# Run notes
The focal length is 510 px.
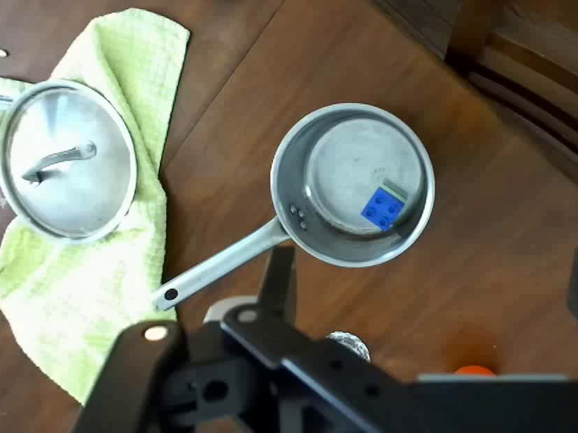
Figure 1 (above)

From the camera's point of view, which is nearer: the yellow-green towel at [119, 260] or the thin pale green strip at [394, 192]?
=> the thin pale green strip
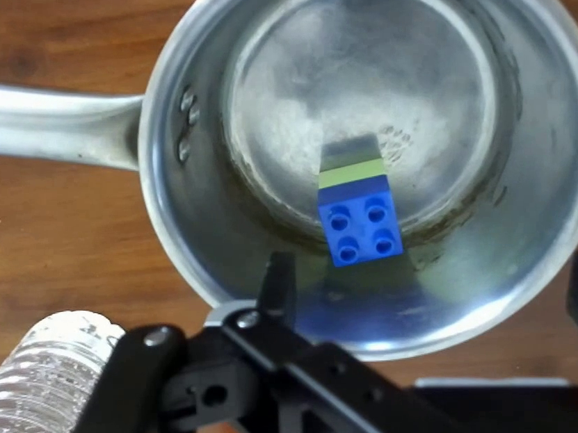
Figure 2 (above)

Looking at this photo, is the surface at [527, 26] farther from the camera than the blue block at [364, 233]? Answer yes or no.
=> no
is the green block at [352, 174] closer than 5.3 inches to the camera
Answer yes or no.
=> no
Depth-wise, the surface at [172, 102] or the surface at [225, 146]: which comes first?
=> the surface at [172, 102]
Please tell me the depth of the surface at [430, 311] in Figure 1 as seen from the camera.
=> 21.8 inches
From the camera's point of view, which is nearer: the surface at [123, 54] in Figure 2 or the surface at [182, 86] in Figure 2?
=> the surface at [182, 86] in Figure 2
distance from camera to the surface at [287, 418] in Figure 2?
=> 3.9 inches
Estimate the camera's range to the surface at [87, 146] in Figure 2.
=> 6.6 inches
